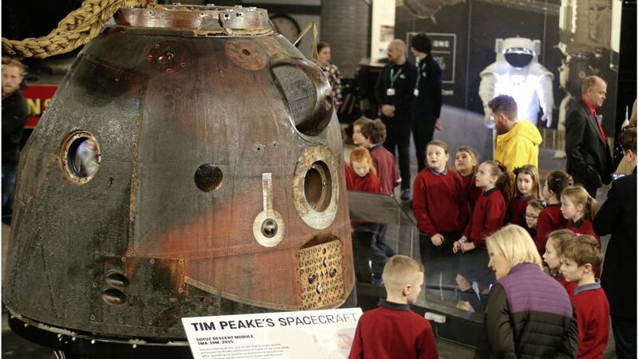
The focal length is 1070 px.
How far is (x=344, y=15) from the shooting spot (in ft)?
54.1

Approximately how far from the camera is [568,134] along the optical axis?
9.78 m

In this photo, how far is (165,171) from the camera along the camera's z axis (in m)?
5.98

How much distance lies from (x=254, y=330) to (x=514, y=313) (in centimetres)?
127

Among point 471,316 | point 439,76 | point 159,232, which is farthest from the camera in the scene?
point 439,76

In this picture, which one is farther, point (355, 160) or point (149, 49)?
point (355, 160)

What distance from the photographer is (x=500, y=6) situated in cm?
1335

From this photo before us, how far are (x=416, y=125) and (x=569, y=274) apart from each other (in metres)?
7.58

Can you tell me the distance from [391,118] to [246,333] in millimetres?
8453

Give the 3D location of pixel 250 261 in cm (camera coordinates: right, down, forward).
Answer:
(-39, 47, 611)

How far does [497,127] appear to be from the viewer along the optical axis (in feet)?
30.0

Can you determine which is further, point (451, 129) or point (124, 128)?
point (451, 129)

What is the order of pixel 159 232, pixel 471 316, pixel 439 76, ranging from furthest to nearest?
pixel 439 76
pixel 471 316
pixel 159 232

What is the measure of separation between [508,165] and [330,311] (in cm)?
382

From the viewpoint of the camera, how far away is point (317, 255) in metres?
6.40

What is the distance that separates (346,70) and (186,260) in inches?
462

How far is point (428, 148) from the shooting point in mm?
8727

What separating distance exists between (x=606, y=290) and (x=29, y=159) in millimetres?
3755

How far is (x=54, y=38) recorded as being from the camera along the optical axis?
6.21 metres

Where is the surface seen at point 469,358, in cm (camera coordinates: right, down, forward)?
(113, 135, 808)

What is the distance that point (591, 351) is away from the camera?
6023mm

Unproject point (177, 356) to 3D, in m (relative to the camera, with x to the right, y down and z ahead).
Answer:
(-0.80, 1.00, 6.06)

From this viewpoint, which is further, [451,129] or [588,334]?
[451,129]
